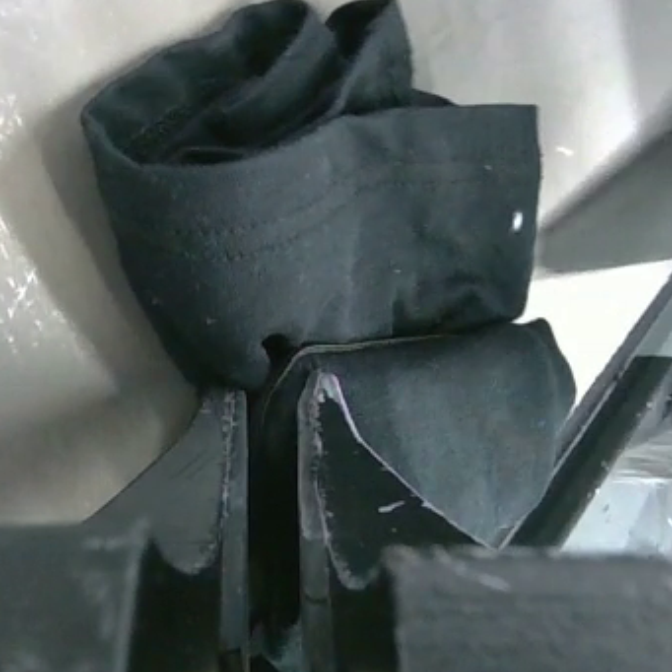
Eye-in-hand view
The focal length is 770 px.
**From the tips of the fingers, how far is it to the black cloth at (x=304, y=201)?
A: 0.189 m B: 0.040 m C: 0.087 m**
B

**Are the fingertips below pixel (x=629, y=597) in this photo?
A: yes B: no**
B

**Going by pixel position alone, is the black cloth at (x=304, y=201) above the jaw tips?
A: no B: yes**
B

